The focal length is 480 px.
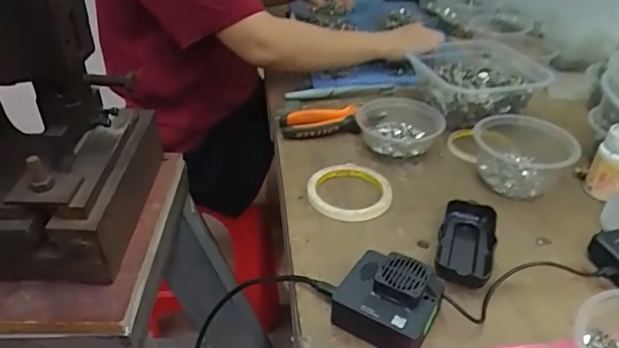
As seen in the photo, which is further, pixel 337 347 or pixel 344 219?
pixel 344 219

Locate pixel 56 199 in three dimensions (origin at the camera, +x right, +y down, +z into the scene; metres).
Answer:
(-0.239, 0.024, 0.453)

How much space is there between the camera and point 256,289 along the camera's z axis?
106.5 centimetres

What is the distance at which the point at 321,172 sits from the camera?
57.8cm

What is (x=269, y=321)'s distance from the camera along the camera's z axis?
3.823 feet

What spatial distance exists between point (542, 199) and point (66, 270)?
523 millimetres

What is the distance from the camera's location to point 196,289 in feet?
2.555

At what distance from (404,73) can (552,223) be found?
0.376m

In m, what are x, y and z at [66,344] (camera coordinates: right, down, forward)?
(-0.239, 0.168, 0.471)

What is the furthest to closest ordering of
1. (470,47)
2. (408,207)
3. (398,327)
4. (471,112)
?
(470,47)
(471,112)
(408,207)
(398,327)

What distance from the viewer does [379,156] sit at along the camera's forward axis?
622 mm

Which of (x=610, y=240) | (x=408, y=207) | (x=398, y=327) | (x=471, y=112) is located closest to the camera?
(x=398, y=327)

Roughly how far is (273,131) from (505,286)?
0.383m

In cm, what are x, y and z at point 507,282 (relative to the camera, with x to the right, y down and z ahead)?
(18.6, 10.2, 44.9)

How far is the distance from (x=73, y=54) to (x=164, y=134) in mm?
479

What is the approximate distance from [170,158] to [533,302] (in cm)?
47.8

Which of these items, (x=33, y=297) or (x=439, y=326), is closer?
(x=439, y=326)

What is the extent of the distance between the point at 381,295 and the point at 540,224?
8.95 inches

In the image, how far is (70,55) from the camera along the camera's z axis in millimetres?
450

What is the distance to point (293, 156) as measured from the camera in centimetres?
60.1

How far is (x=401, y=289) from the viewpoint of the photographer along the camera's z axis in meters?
0.393

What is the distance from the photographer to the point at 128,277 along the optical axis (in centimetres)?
49.9

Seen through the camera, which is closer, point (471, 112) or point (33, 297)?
point (33, 297)
